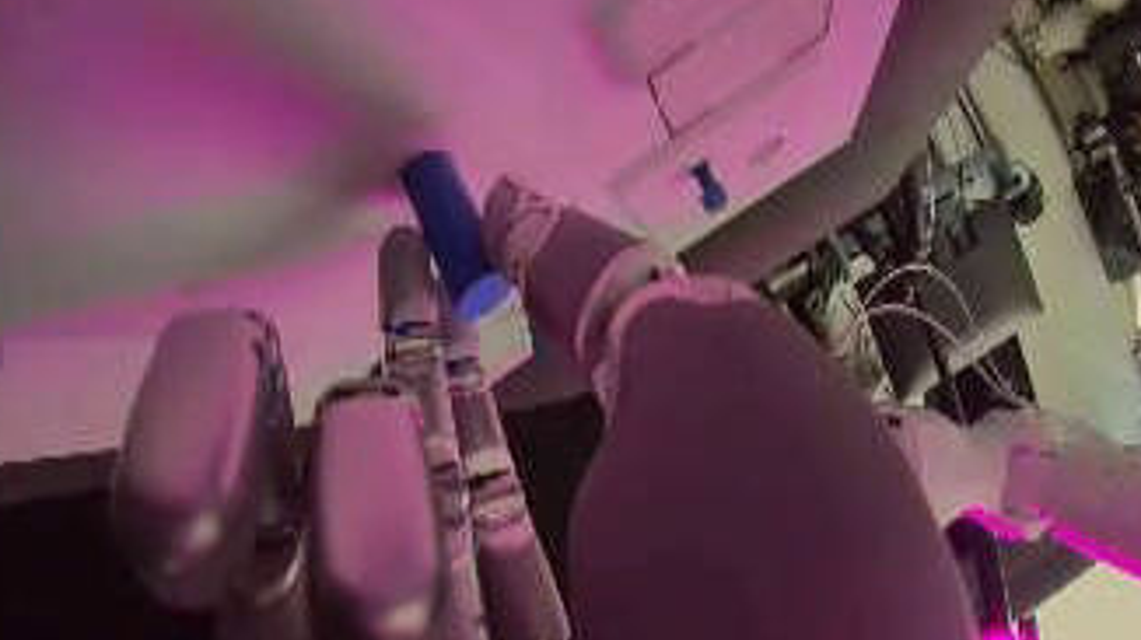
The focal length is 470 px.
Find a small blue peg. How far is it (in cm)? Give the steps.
Location: (449, 222)
Endpoints: (420, 152), (486, 314)
Span in pixels = sqrt((486 - 420)**2 + (314 - 152)**2) = 175 px
Physical span ~ 4.6 cm
Depth = focal length * physical span / span in pixels = 470 * 4.6 / 175 = 12.4 cm
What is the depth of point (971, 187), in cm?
115.6
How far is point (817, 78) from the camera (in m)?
0.206
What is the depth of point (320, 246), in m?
0.140
